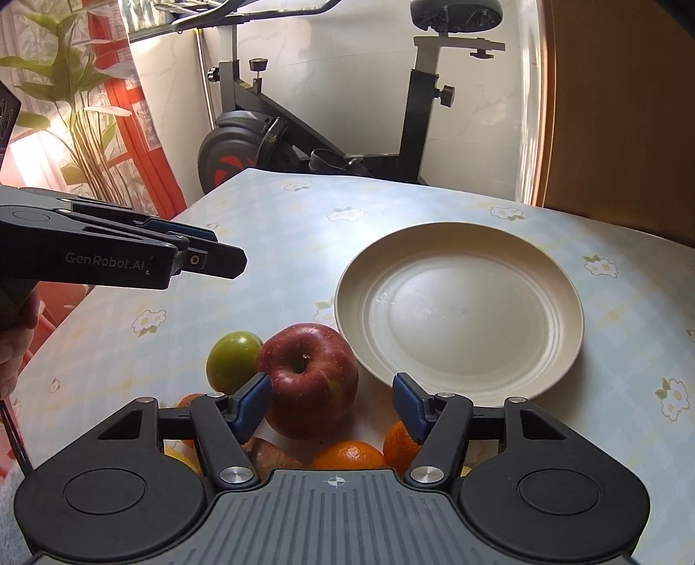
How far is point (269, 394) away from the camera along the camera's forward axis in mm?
128

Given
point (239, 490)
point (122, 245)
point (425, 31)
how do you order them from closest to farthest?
point (239, 490), point (122, 245), point (425, 31)

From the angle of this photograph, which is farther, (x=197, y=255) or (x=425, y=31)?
(x=425, y=31)

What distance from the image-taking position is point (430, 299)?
25.9 cm

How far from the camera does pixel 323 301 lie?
0.933 ft

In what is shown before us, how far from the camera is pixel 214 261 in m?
0.160

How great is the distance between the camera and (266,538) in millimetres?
40

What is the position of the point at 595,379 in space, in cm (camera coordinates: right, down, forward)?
(19.2, 5.5, 17.6)

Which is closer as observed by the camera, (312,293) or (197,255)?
(197,255)

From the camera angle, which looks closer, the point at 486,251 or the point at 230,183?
the point at 486,251

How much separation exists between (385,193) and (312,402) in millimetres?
332

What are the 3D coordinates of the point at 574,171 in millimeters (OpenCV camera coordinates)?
(324, -180, 321)

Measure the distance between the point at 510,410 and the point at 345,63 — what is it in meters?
1.129

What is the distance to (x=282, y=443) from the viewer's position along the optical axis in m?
0.195

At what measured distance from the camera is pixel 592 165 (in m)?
0.298

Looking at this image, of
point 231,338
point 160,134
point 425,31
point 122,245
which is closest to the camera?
point 122,245

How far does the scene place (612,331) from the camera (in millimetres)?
199

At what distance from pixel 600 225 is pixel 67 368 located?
67.8 cm

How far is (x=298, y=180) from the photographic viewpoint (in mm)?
503

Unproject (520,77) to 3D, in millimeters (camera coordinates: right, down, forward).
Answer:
(536, -652, 646)

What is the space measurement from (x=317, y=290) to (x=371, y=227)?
0.111 meters

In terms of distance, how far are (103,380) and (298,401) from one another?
0.760 ft

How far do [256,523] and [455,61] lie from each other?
3.495 feet
